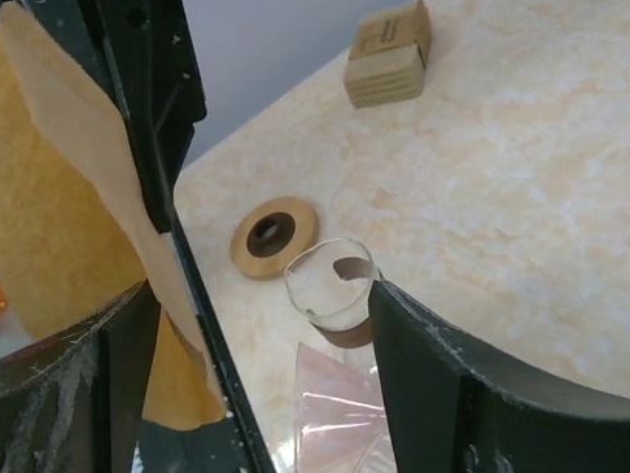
Q1. Does point (182, 44) lie farther from the camera than point (438, 152)?
A1. No

Q2. Give me the range from the camera to point (96, 73). I need it in m.
A2. 0.181 m

Q3. How far does the camera sit from point (268, 46), in m?
A3. 0.839 m

Q4. Point (608, 316) vs point (376, 187), which is nearer the lens?
A4. Point (608, 316)

Q5. Point (628, 109) is how far from the camera, in m?
A5. 0.537 m

